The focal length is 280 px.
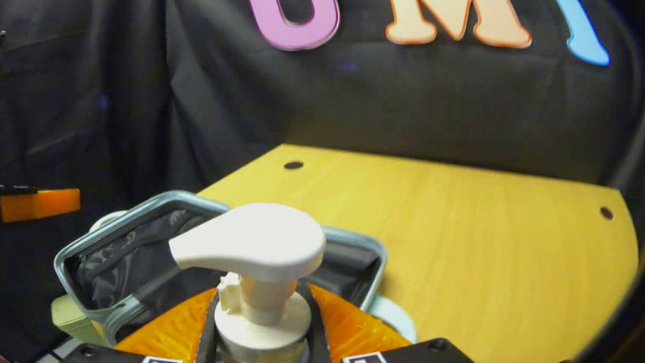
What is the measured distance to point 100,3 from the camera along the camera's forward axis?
48.4 cm

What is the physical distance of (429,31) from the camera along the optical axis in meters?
0.530

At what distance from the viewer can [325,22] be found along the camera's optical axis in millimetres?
617

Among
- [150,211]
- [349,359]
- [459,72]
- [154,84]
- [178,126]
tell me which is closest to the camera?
[349,359]

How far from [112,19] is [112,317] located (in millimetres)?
1033

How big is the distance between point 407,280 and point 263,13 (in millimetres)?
853

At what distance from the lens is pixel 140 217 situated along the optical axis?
41.2 centimetres

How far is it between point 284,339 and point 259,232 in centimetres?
5.7

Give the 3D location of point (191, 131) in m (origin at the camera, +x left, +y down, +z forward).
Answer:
(0.521, -0.229, 0.974)

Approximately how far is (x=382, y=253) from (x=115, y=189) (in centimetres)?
90.5

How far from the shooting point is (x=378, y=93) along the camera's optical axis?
0.683 m

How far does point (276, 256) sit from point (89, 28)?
1.032m

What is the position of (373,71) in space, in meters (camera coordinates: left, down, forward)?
(-0.149, -0.324, 0.654)

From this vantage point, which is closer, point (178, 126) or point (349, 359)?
point (349, 359)

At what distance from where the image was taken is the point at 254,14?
0.678m

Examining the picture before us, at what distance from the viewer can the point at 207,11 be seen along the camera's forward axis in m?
0.715

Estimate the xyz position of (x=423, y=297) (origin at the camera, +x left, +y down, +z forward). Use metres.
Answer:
(-0.151, 0.181, 0.329)

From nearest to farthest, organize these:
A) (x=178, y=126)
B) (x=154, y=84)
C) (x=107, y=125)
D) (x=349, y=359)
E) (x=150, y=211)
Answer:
(x=349, y=359) → (x=150, y=211) → (x=107, y=125) → (x=154, y=84) → (x=178, y=126)

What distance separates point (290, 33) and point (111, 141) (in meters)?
0.723

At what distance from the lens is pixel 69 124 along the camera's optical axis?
1.845ft

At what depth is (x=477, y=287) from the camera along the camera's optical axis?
0.324 m

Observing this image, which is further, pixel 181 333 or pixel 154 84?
pixel 154 84
